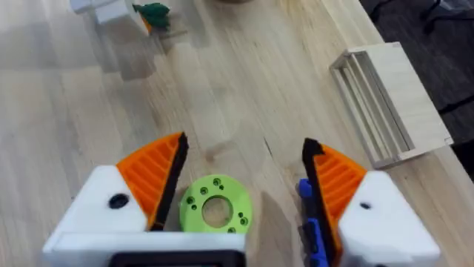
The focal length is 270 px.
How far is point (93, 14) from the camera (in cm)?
39.9
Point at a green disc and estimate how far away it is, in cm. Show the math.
Position in the image: (216, 185)
Opposite edges: (181, 202), (251, 204)
Span in the image = sqrt((251 - 181)**2 + (204 - 202)**2) = 70 px
Real span ~ 8.5 cm
Depth = focal length * real span / span in the image = 270 * 8.5 / 70 = 32.8 cm
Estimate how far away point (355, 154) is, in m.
0.418
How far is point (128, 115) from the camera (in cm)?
35.8
